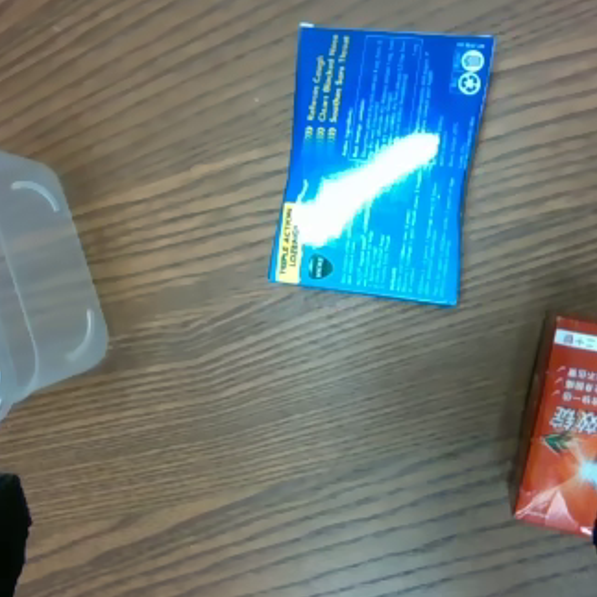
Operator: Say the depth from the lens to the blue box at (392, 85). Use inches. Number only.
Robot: 9.8
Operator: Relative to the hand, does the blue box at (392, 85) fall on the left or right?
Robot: right
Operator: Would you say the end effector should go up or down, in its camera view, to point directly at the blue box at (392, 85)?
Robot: up
